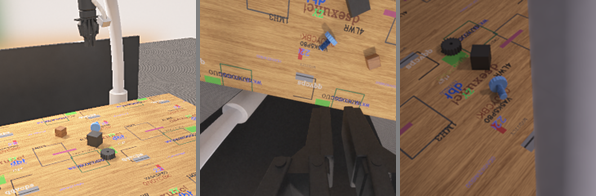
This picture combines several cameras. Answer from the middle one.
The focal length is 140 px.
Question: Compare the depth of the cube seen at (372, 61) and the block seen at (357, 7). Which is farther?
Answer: The cube.

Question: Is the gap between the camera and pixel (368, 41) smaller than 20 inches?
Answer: Yes.

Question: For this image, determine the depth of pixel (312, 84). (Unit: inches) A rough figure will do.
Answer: About 17 inches.

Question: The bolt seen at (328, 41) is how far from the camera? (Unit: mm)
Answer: About 349 millimetres.

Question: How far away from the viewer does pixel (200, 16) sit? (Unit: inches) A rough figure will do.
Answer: About 16 inches.

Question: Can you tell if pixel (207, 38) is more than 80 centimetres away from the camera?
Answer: No.

